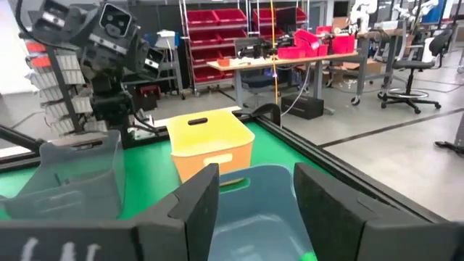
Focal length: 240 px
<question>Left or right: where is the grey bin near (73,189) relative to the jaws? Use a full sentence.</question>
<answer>The grey bin near (73,189) lies to the gripper's left.</answer>
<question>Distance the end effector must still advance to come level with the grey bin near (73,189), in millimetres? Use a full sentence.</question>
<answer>Along the tool axis, the grey bin near (73,189) sits beyond the tool tip by 152mm.</answer>
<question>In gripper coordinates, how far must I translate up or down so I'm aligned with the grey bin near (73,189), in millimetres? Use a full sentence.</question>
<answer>For the arm to point straight at the grey bin near (73,189), its up/down shift in the gripper's frame is 116mm down.</answer>
